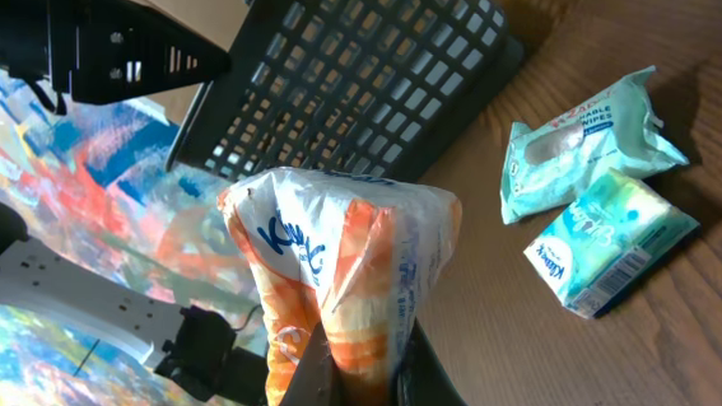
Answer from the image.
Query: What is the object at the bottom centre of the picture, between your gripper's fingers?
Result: It is a shiny orange and white plastic packet with blue lettering.
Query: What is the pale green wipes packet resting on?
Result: The wipes packet is resting on the brown wooden table.
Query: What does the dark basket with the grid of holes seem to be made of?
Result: Black plastic
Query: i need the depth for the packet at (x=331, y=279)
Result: 7.4 centimetres
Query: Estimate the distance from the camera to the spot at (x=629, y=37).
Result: 33.1 centimetres
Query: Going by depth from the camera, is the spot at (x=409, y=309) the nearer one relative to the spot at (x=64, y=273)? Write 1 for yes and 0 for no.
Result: 1
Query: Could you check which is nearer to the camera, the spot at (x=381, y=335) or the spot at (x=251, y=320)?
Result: The spot at (x=381, y=335)
